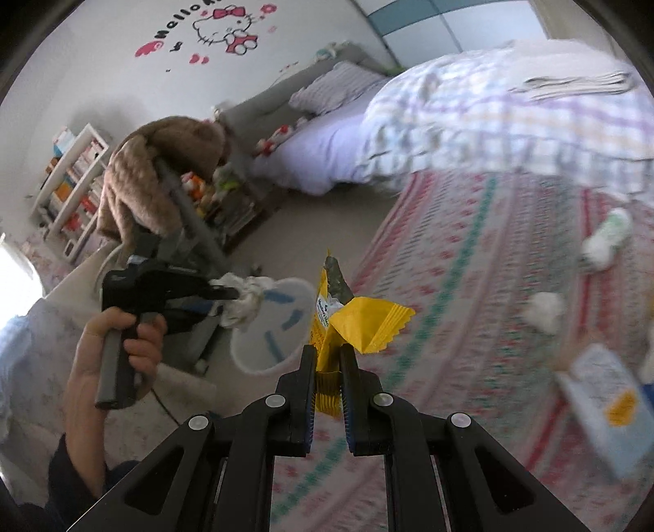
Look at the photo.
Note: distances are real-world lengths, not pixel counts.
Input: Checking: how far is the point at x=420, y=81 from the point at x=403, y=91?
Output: 1.7 inches
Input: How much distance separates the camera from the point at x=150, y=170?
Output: 26.1 inches
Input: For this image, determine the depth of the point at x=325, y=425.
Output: 8.9 inches
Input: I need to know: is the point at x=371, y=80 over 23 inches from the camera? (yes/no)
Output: Yes
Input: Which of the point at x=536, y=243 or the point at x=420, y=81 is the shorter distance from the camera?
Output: The point at x=536, y=243
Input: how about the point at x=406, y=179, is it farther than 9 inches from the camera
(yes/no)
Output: Yes
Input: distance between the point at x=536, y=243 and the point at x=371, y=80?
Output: 75.7 inches
